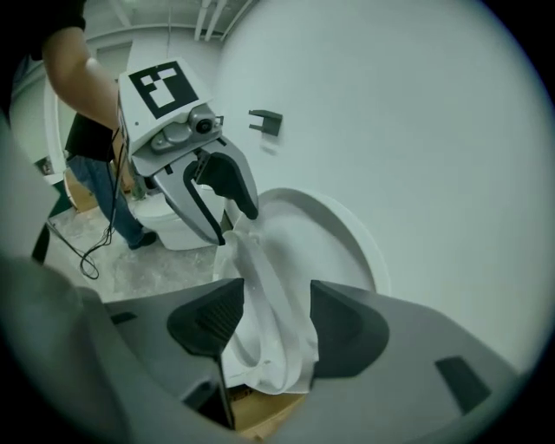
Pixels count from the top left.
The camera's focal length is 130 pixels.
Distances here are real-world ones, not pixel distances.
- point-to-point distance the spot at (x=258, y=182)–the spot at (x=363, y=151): 58cm.
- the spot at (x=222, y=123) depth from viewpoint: 124cm.
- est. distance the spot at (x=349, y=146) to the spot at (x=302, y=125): 21cm.
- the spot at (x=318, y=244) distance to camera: 17cm.
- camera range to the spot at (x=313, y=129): 37cm.
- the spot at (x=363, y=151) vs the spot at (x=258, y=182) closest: The spot at (x=363, y=151).
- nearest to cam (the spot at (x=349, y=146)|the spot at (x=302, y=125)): The spot at (x=349, y=146).
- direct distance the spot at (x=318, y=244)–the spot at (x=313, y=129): 39cm.
